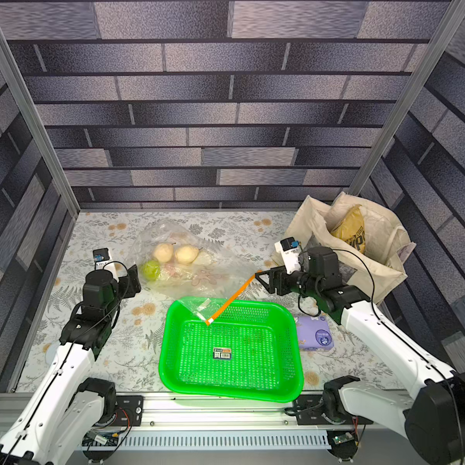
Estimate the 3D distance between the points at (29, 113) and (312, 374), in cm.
118.3
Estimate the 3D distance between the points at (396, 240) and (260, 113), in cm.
57.7
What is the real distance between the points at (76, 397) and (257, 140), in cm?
95.1
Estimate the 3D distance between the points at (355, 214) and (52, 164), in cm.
106.7
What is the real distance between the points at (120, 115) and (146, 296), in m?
0.622
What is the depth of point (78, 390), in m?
0.653
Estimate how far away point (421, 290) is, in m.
0.836
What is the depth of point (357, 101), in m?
0.914
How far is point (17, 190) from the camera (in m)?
0.874
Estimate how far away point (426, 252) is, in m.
0.820
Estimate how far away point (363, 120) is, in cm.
96.0
